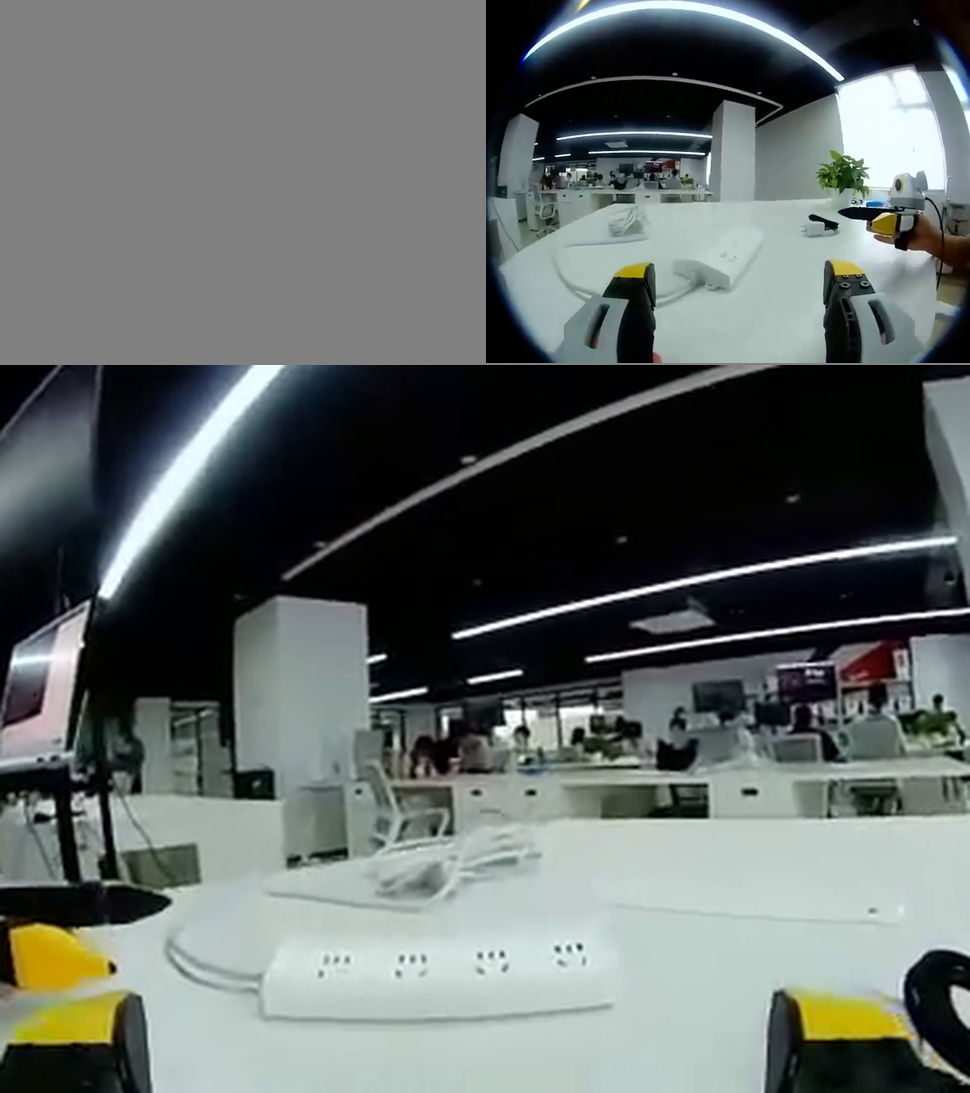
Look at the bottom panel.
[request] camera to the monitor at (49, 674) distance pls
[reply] Around 72.2 centimeters
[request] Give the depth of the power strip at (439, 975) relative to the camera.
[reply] Around 28.2 centimeters
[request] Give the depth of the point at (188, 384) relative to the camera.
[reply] Around 211.9 centimeters
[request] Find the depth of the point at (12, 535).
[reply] Around 68.5 centimeters
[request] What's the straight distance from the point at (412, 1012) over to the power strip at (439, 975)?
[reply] Around 2.6 centimeters
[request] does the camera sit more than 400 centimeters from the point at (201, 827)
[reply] No
